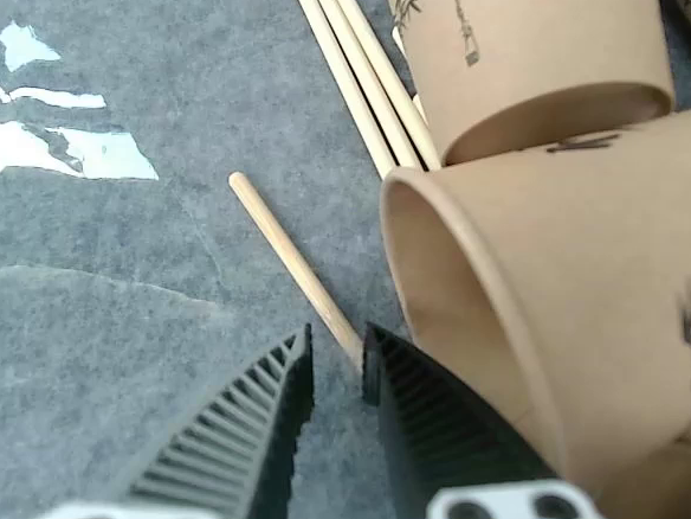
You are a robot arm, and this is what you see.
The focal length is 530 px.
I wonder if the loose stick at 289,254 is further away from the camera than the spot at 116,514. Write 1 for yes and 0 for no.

1

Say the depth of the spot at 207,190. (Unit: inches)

6.4 in

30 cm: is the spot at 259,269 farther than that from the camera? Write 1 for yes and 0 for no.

0

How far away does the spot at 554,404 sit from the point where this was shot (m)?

0.072 m

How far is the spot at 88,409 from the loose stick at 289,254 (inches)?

2.7 in

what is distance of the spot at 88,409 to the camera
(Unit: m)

0.149 m

